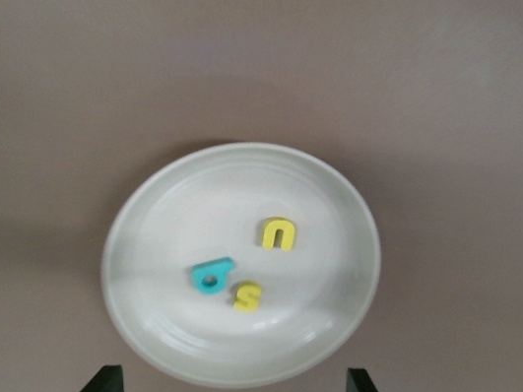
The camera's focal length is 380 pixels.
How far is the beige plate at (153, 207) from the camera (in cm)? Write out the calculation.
Physical size ≈ 19.6 cm
Opposite edges: (101, 265), (379, 265)
Apparent size = 379 − 101 = 278 px
Distance = focal length × physical size ÷ apparent size = 380 × 19.6 ÷ 278 = 26.8 cm
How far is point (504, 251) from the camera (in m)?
0.329
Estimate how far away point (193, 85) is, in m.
0.241
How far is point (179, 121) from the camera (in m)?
0.249
